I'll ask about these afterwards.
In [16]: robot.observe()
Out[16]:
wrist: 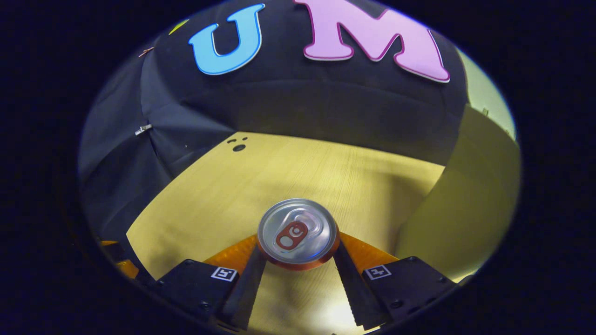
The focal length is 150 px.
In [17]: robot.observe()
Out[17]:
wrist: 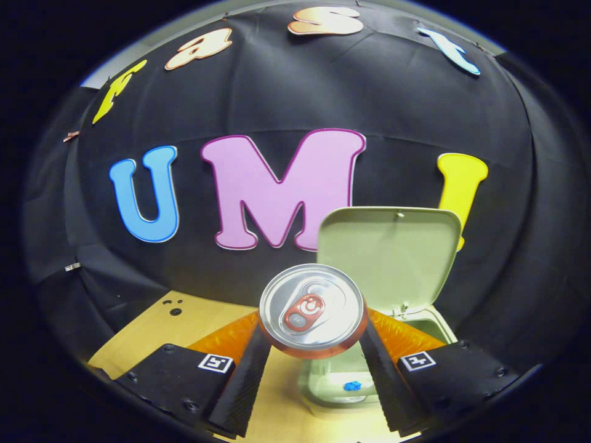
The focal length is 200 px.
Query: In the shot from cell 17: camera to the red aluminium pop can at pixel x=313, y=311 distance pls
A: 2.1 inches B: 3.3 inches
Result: B
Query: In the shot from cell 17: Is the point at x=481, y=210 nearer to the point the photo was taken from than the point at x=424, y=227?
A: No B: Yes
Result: A
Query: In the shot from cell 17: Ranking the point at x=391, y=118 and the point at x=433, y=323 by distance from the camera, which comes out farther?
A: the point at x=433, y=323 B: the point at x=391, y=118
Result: B
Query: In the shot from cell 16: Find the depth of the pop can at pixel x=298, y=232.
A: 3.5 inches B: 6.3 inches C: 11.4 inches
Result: A
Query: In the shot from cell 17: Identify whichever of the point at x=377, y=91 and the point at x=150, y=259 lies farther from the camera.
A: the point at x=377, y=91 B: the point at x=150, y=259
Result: B
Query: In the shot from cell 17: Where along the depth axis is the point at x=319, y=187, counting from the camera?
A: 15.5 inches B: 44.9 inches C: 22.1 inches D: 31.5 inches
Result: A
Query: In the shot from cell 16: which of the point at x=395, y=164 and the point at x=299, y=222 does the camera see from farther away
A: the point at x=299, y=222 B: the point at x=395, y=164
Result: B
